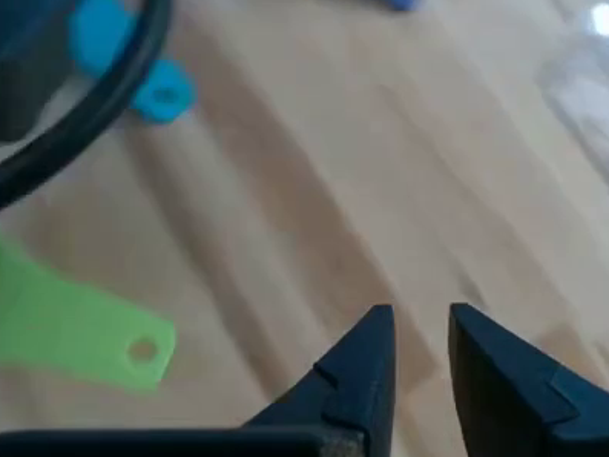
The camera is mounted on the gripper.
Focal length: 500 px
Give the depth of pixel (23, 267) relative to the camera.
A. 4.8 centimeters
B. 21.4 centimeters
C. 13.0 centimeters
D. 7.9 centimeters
B

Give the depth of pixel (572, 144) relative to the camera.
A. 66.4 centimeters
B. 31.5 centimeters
B

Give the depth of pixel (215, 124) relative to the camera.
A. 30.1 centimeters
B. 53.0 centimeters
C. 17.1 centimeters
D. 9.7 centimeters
A

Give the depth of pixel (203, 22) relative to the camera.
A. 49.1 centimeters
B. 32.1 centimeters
B

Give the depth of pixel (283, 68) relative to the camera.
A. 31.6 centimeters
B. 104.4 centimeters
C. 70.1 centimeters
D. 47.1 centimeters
A

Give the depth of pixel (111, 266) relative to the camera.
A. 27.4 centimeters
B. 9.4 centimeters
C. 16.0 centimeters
A

